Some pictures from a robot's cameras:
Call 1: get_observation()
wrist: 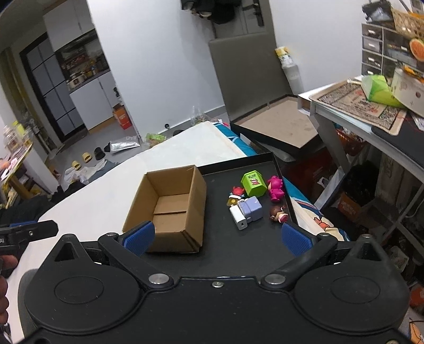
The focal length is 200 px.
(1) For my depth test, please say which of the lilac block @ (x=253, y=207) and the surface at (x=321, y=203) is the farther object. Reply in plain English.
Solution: The surface at (x=321, y=203) is deeper.
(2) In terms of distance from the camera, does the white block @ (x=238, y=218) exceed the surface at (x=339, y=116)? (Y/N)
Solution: Y
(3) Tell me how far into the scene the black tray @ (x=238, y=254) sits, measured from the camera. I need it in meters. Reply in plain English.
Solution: Roughly 0.415 meters from the viewpoint.
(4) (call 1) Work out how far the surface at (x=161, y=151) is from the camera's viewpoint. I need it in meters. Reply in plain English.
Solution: It's 0.804 meters away.
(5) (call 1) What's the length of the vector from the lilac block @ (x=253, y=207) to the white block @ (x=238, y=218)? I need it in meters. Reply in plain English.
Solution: My estimate is 0.041 meters.
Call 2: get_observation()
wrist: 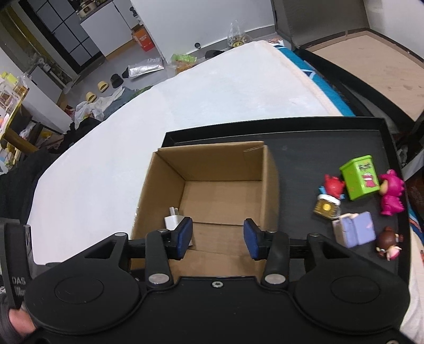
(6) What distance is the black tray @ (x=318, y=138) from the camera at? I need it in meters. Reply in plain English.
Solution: About 0.311 meters.
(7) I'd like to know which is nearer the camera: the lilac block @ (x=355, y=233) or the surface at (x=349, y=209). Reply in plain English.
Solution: Looks like the lilac block @ (x=355, y=233).
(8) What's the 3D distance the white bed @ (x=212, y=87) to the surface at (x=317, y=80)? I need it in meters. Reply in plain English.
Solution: My estimate is 0.253 meters.
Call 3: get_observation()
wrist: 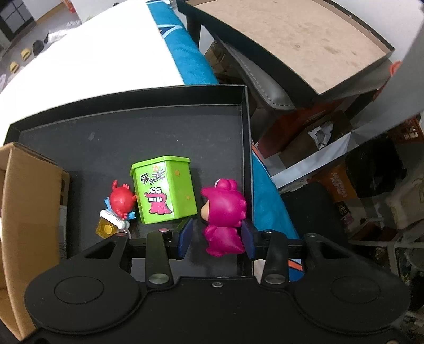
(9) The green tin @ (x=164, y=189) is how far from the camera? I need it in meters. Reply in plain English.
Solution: 0.154 meters from the camera.
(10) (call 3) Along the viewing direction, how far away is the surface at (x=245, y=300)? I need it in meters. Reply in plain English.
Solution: The camera is 0.049 meters from the surface at (x=245, y=300).
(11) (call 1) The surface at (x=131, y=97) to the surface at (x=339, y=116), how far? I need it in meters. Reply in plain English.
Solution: I get 1.650 meters.
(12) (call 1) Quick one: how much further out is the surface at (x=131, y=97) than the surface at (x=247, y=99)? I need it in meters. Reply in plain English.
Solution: About 0.571 meters further away.
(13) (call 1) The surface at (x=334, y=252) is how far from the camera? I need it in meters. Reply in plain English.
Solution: About 0.076 meters from the camera.
